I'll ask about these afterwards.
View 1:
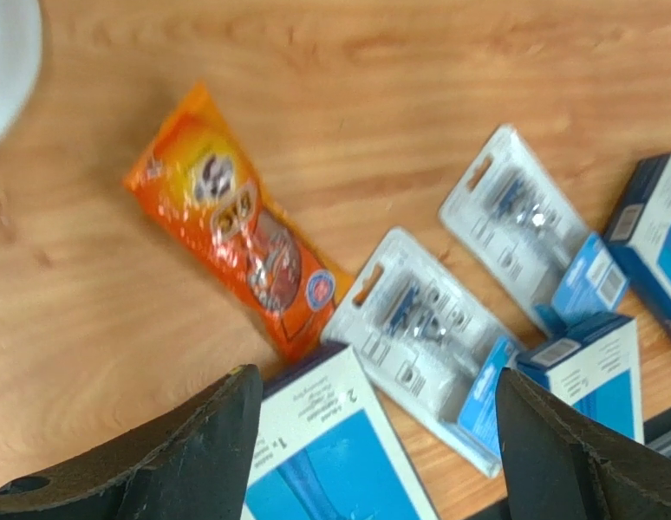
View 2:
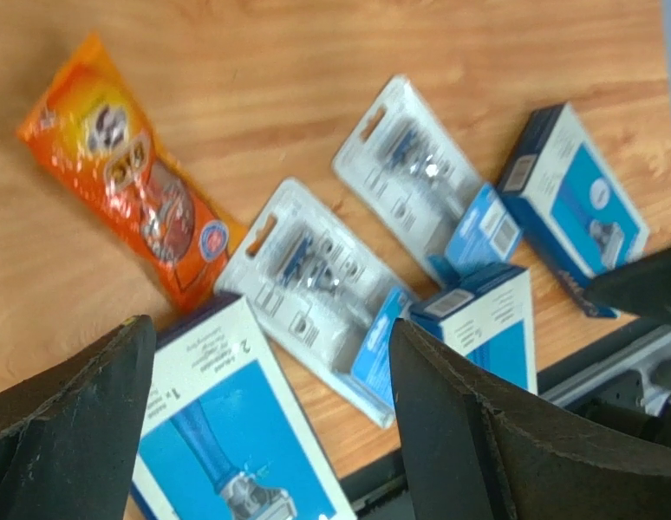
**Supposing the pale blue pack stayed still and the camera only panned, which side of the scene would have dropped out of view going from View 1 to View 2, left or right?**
left

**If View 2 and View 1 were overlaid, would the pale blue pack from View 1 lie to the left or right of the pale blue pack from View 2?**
right

